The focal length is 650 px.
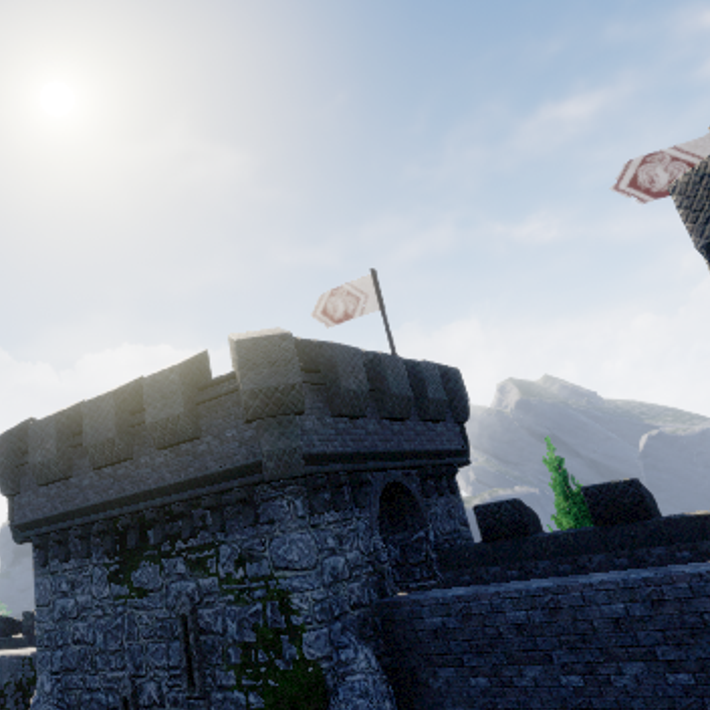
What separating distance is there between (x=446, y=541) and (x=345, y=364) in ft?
23.7

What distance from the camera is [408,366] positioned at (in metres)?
21.2

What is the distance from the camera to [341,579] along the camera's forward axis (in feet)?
51.7

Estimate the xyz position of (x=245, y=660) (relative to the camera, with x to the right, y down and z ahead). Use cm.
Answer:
(-258, 658, 1502)

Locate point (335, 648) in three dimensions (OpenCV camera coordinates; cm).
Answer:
(-61, 607, 1477)

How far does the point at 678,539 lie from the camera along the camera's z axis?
1720cm

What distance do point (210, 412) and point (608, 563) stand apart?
1028 cm

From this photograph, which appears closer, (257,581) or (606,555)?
(257,581)

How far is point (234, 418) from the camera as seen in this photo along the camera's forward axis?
15167 millimetres

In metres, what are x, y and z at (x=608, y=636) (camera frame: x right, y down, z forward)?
(4.57, 5.22, 14.34)

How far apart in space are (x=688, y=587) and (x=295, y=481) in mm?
7581

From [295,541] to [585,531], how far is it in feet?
25.1

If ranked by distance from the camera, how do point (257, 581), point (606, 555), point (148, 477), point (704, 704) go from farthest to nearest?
1. point (606, 555)
2. point (148, 477)
3. point (257, 581)
4. point (704, 704)

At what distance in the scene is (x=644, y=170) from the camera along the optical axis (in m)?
20.1

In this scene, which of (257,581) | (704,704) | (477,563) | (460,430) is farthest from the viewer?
(460,430)

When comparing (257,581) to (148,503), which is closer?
(257,581)

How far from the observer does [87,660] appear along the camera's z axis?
1749 cm

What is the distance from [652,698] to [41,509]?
15.2 meters

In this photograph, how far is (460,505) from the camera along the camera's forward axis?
2278cm

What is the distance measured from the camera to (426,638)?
1606cm

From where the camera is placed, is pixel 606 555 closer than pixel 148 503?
No

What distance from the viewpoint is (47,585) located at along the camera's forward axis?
735 inches

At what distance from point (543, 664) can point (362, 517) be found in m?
4.77
